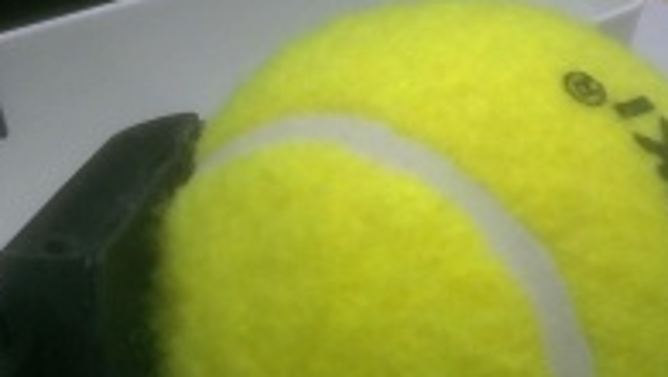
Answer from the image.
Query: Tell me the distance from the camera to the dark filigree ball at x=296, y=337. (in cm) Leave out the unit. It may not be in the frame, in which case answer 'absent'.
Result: absent
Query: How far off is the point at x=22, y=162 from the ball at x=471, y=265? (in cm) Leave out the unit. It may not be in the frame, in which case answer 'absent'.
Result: 24.2
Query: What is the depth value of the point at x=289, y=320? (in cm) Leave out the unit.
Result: 5.3
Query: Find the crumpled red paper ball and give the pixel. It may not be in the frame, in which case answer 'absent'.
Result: absent
